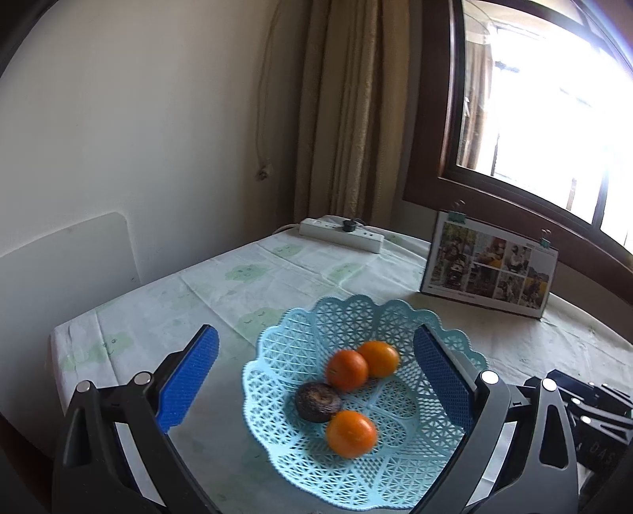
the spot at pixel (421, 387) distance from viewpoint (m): 0.21
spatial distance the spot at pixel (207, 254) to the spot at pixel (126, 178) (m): 0.35
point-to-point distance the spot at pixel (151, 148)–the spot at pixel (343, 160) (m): 0.58
